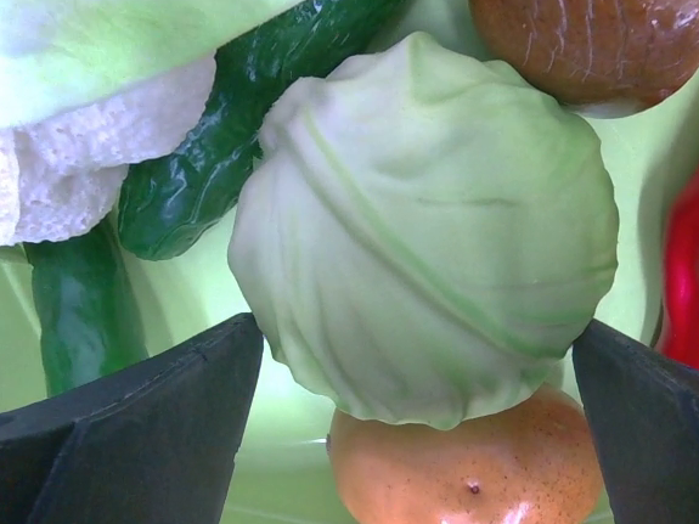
Query: Taking error as where the robot ended minus where it should be, in image x increasing rightward: if it should be at the dark cucumber but ended at the pale green cabbage, is the error negative or positive?
[a] positive
[b] negative
Result: [a]
Query: Facing the camera, which way do I nudge the orange fruit seen at column 463, row 480 so it gets nearer the dark cucumber, my right or left?
[a] left
[b] right
Result: [b]
Query: To fix the centring error on the orange fruit seen at column 463, row 480, should the camera be rotated right or left?
[a] left
[b] right
Result: [b]
Query: If y increases upward from the bottom of the image, is the y of the dark cucumber minus the y of the pale green cabbage negative or positive?
[a] negative
[b] positive
Result: [b]
